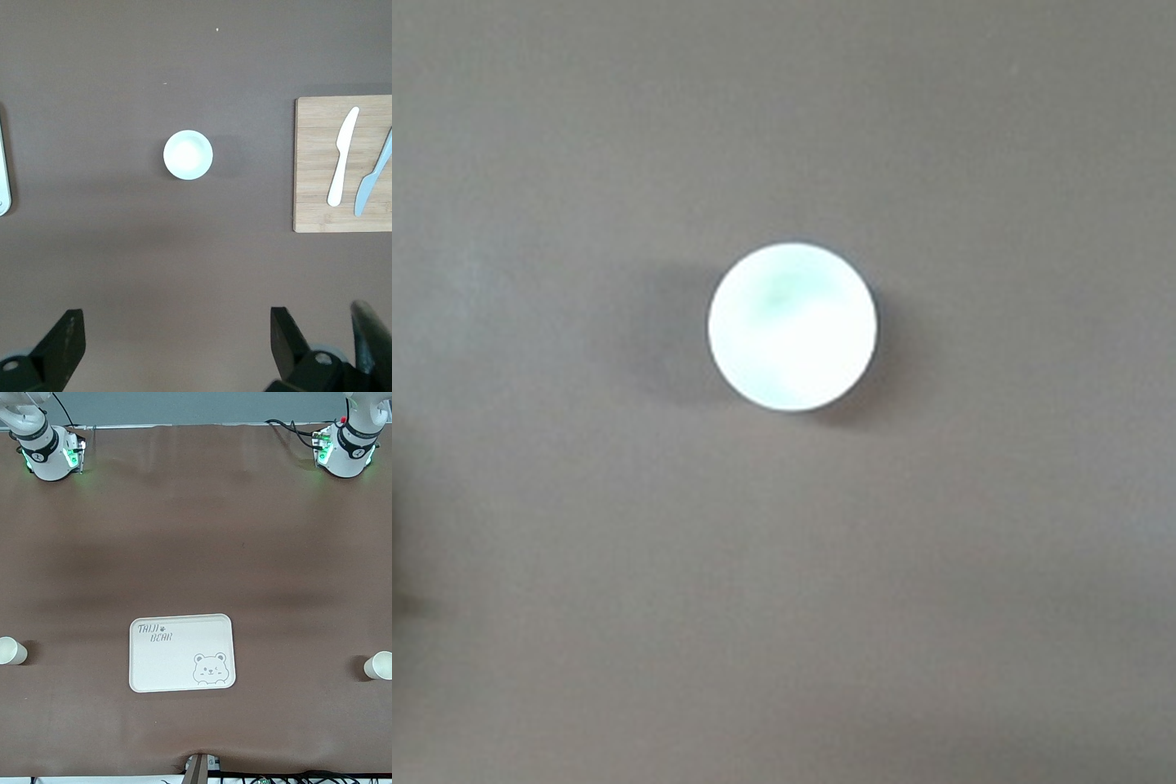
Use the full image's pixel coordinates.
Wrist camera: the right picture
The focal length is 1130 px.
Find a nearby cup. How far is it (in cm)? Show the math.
Pixel: (791, 320)
Opposite edges: (791, 242), (791, 410)
Size in the image = 410 - 242 = 168 px
True size ~ 7.8 cm
Depth = focal length * true size / size in the image = 1130 * 7.8 / 168 = 52.5 cm
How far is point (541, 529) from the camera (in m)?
0.627
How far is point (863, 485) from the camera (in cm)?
61.3
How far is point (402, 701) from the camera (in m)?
0.642
